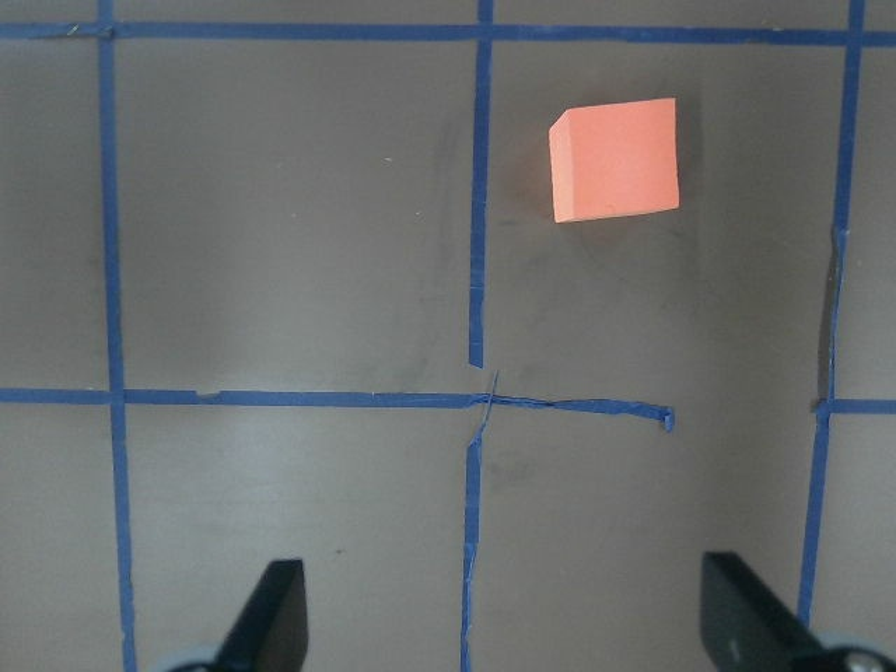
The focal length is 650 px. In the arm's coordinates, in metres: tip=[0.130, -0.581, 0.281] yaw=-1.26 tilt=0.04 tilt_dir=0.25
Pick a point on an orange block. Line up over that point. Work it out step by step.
Orange block: pixel (613, 167)
Where the gripper would land: (471, 397)
Offset right in the picture ≈ 0.082 m
Offset up in the picture ≈ 0.138 m
Picture right, in the arm's axes = (cos(yaw), sin(yaw)) = (cos(-1.26), sin(-1.26)) = (0.306, -0.952)
Picture up, in the arm's axes = (-sin(yaw), cos(yaw)) = (0.952, 0.306)
Move = offset right × picture right + offset up × picture up = 0.082 × (0.306, -0.952) + 0.138 × (0.952, 0.306) = (0.156, -0.036) m
Goal = tip + move = (0.130, -0.581) + (0.156, -0.036) = (0.286, -0.617) m
Length of the move = √(0.156² + (-0.036)²) = 0.160 m
Lined up before the move (within 0.02 m)? 0.160 ≥ 0.02, so no
